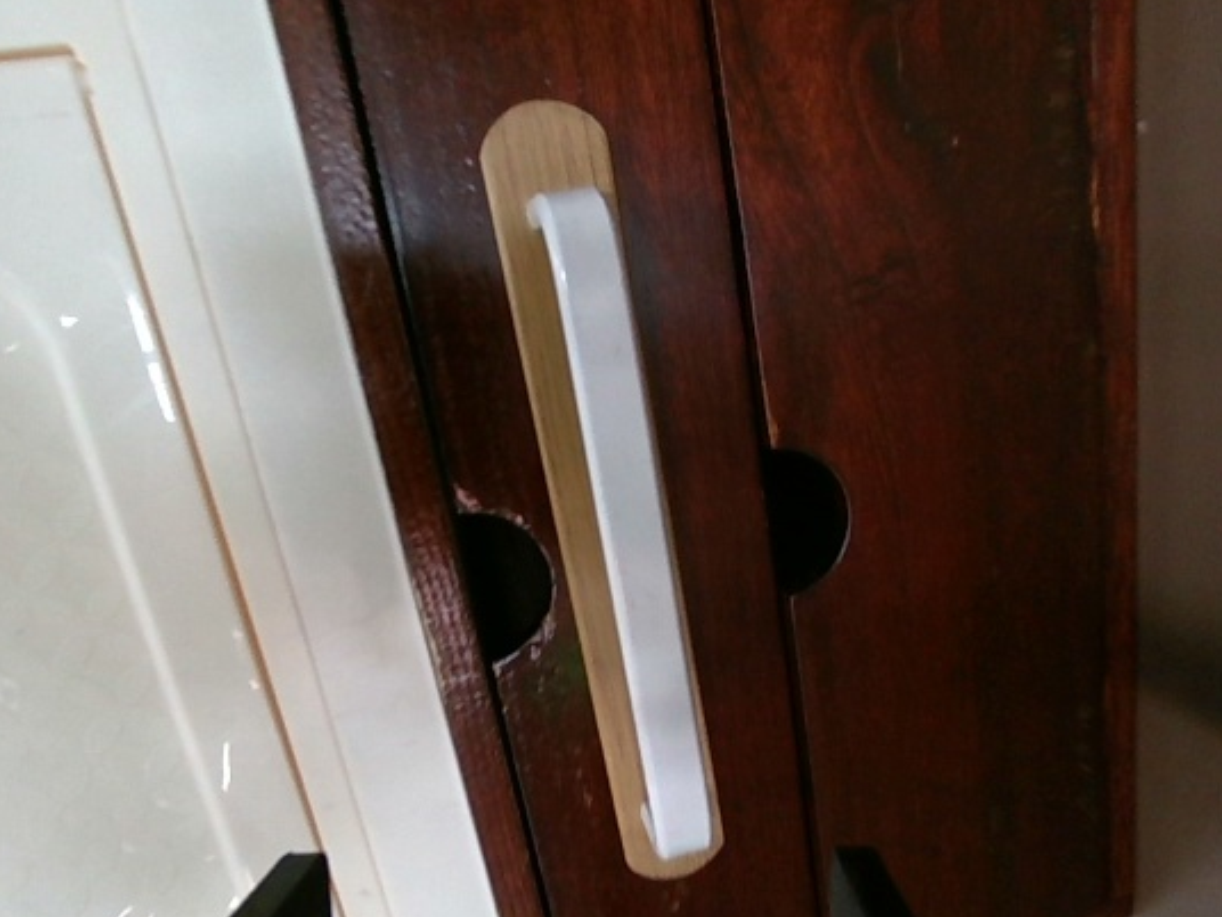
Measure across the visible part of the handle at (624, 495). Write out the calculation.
Physical size ≈ 15.7 cm
Opposite edges: (567, 192), (692, 853)
Size in the image = √((692 - 567)² + (853 - 192)²) = 673 px
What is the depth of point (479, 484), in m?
0.22
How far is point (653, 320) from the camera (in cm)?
21.4
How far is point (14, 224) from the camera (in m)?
0.18
